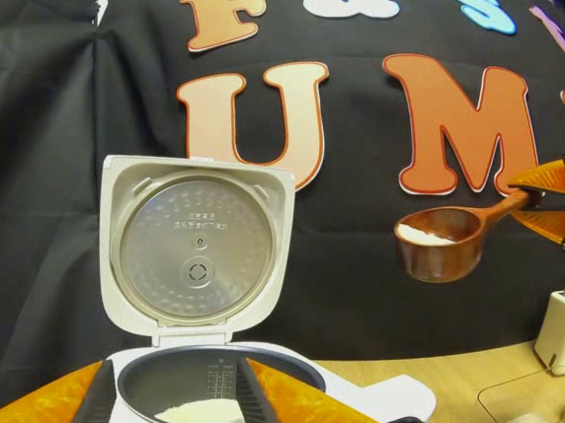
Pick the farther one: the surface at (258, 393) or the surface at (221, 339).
the surface at (221, 339)

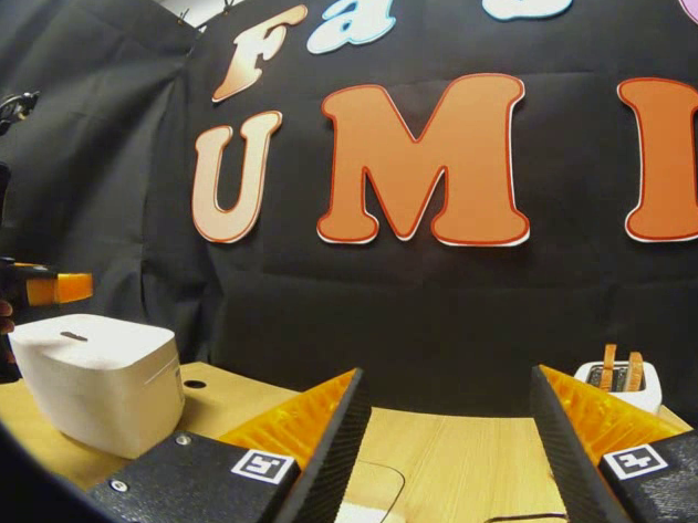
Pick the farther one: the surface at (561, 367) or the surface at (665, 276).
the surface at (561, 367)

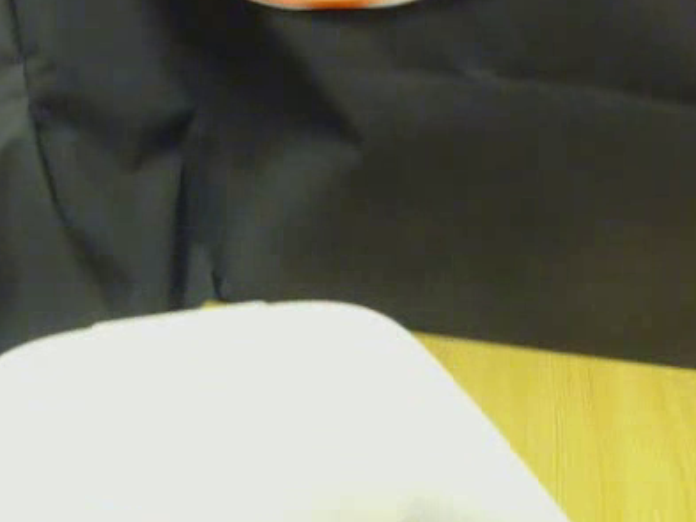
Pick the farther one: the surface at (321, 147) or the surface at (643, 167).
the surface at (321, 147)

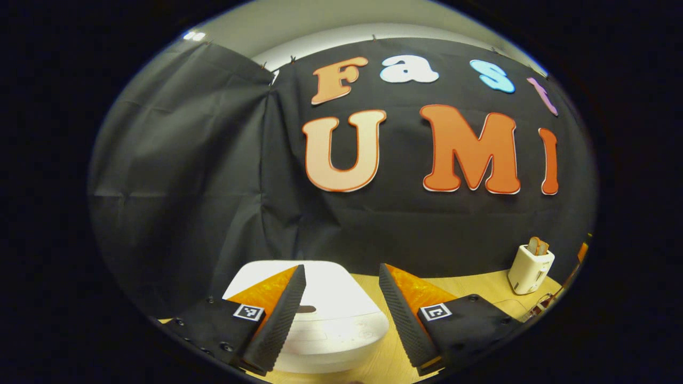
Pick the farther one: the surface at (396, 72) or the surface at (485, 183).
the surface at (396, 72)

